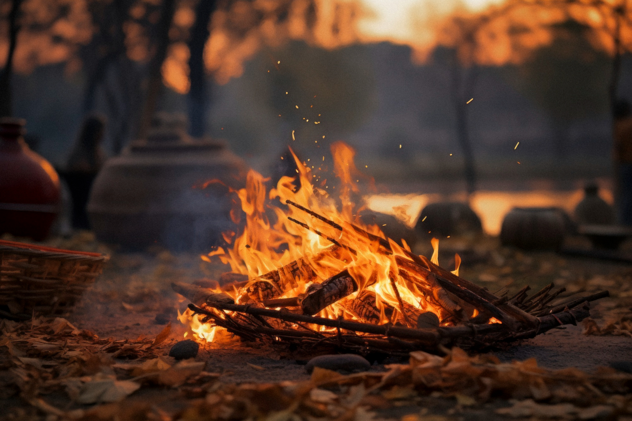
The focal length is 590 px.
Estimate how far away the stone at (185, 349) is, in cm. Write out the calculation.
Opposite edges: (168, 353), (199, 347)
Physical size ~ 17.0 cm
Size in the image = sqrt((199 - 168)**2 + (353 - 347)**2) = 32 px
Distance from the camera = focal length * physical size / size in the image = 590 * 17.0 / 32 = 313.4 cm
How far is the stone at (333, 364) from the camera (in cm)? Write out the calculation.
Opposite edges: (304, 366), (370, 364)
Physical size ~ 33.2 cm
Size in the image = sqrt((370 - 304)**2 + (366 - 364)**2) = 66 px
Distance from the camera = focal length * physical size / size in the image = 590 * 33.2 / 66 = 296.8 cm
